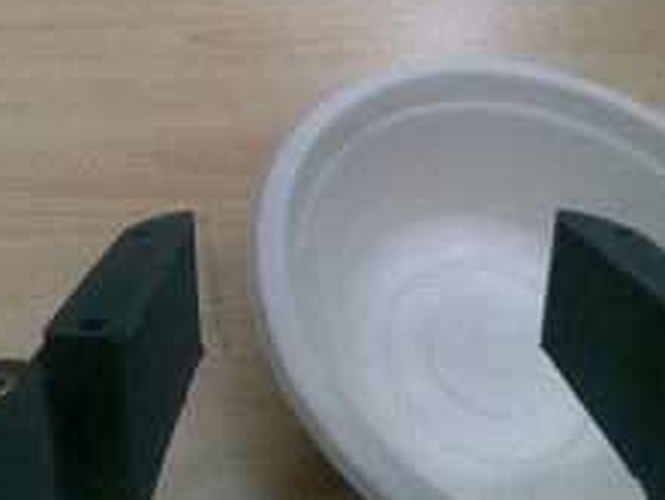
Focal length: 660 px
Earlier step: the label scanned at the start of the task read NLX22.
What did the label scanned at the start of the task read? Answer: NLX22
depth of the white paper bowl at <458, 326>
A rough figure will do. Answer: 184 mm, roughly.
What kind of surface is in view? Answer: A light wood-grain surface.
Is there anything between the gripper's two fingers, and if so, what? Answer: Yes, part of a white bowl.
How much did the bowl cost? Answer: The photo can't show what the bowl cost.
